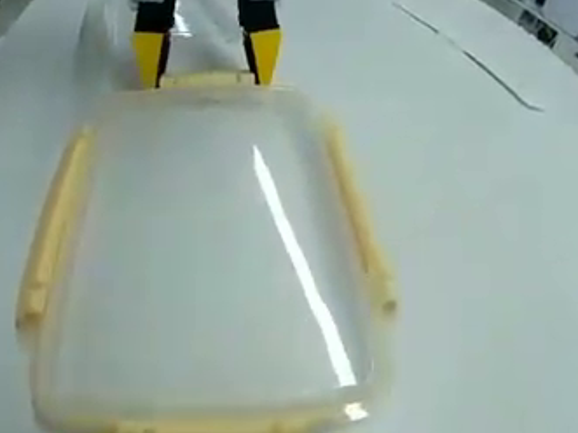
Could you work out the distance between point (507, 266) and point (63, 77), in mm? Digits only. 347
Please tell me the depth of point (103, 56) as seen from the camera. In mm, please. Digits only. 278
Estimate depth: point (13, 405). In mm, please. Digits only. 98
